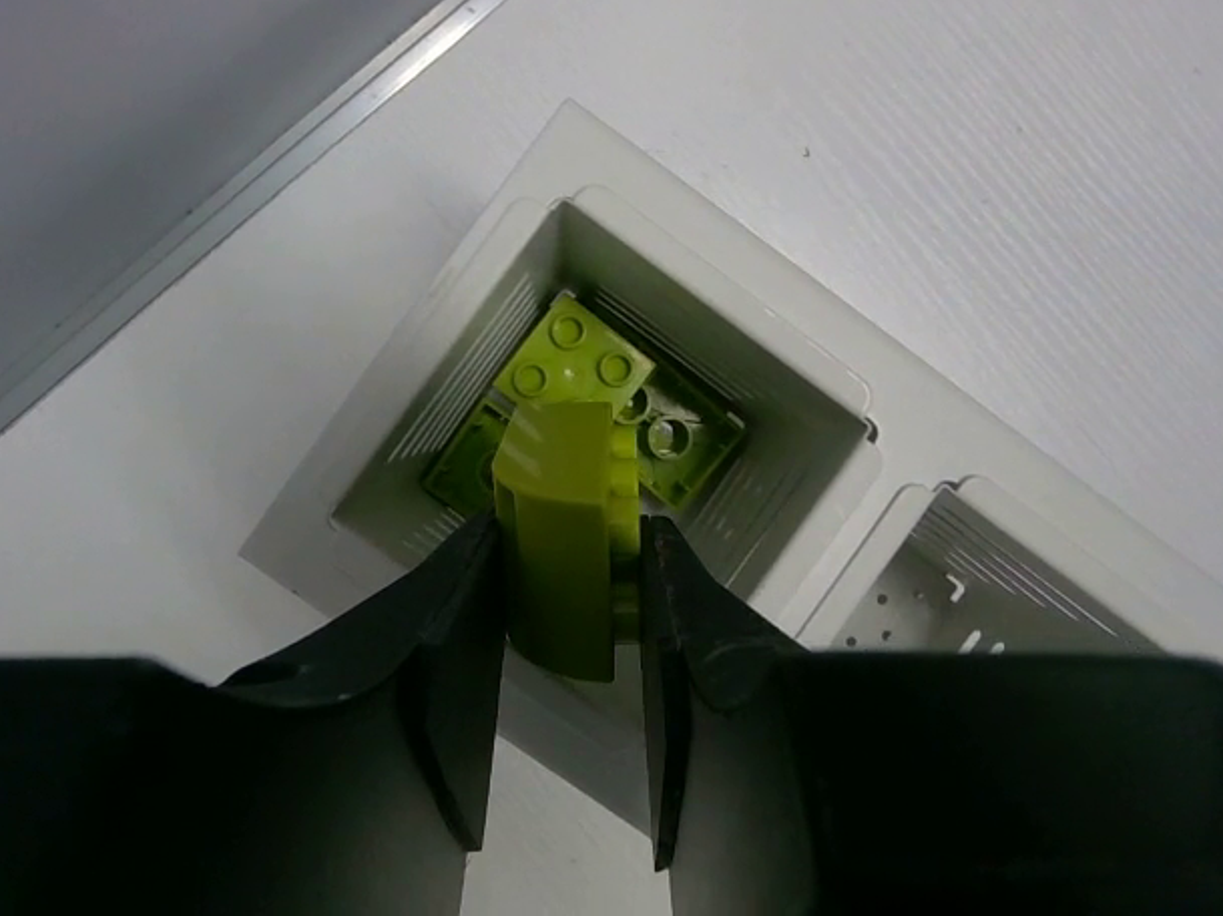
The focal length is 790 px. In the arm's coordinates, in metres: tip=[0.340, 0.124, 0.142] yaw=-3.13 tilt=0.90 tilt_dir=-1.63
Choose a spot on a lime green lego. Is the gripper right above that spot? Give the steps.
Lime green lego: pixel (563, 537)
Going straight down, the gripper lands at: (575, 530)
Error right in the picture ≈ -0.003 m
Error up in the picture ≈ 0.002 m
Picture right, in the arm's axes = (cos(yaw), sin(yaw)) = (cos(-3.13), sin(-3.13)) = (-1.000, -0.012)
Picture up, in the arm's axes = (-sin(yaw), cos(yaw)) = (0.012, -1.000)
Move = error right × picture right + error up × picture up = -0.003 × (-1.000, -0.012) + 0.002 × (0.012, -1.000) = (0.003, -0.002) m
Goal = tip + move = (0.340, 0.124) + (0.003, -0.002) = (0.343, 0.122) m
Distance to move = √(0.003² + (-0.002)²) = 0.004 m
Lined up (within 0.02 m)? 0.004 < 0.02, so yes
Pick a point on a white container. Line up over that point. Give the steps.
White container: pixel (820, 374)
Going straight down, the gripper lands at: (575, 530)
Error right in the picture ≈ 0.046 m
Error up in the picture ≈ 0.029 m
Picture right, in the arm's axes = (cos(yaw), sin(yaw)) = (cos(-3.13), sin(-3.13)) = (-1.000, -0.012)
Picture up, in the arm's axes = (-sin(yaw), cos(yaw)) = (0.012, -1.000)
Move = error right × picture right + error up × picture up = 0.046 × (-1.000, -0.012) + 0.029 × (0.012, -1.000) = (-0.046, -0.030) m
Goal = tip + move = (0.340, 0.124) + (-0.046, -0.030) = (0.294, 0.094) m
Distance to move = √((-0.046)² + (-0.030)²) = 0.055 m
Lined up to begin with (within 0.02 m)? 0.055 ≥ 0.02, so no
